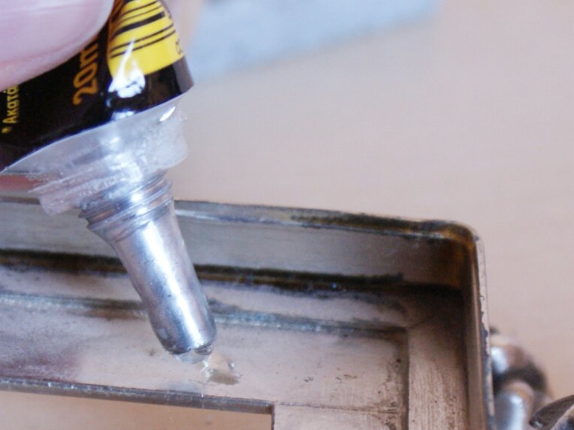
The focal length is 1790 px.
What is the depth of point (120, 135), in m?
0.155
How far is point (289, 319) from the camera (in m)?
0.168
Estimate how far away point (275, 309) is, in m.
0.169
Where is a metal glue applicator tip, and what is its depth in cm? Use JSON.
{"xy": [160, 271], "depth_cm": 15.7}
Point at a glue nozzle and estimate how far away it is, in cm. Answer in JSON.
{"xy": [133, 213], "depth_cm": 15.5}
